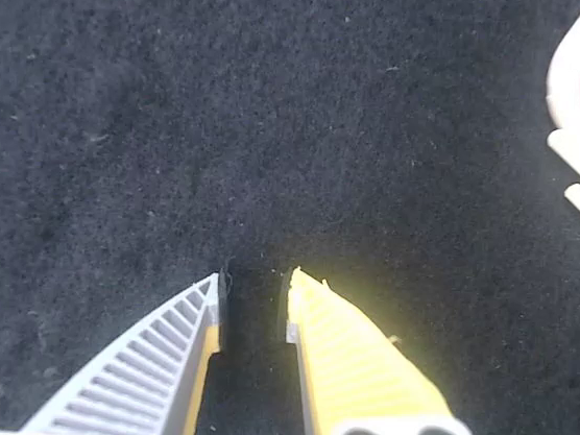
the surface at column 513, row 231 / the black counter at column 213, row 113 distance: 9 centimetres
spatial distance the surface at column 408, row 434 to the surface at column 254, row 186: 7 centimetres
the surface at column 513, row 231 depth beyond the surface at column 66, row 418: 6 centimetres
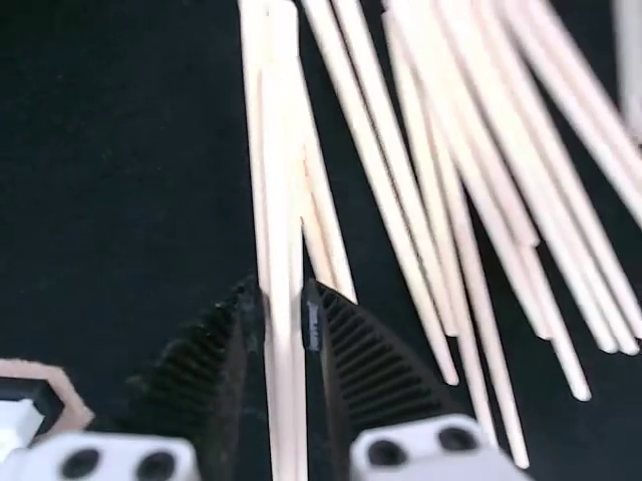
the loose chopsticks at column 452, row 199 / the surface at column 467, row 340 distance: 6 centimetres
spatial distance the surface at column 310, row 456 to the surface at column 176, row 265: 10 centimetres
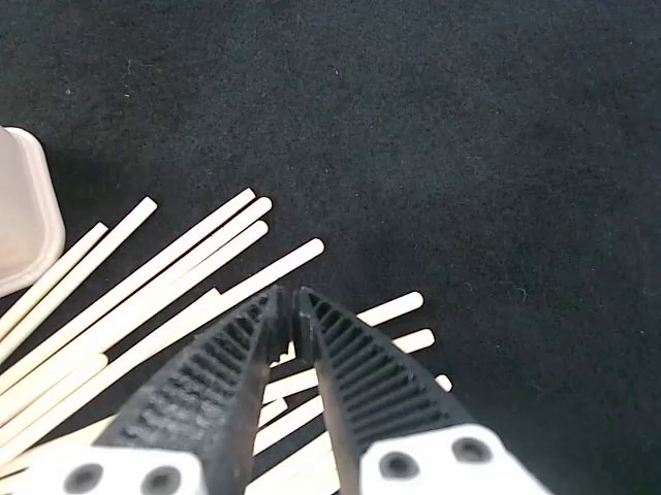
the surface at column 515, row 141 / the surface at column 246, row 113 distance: 11 centimetres
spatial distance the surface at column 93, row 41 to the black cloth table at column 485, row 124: 18 centimetres
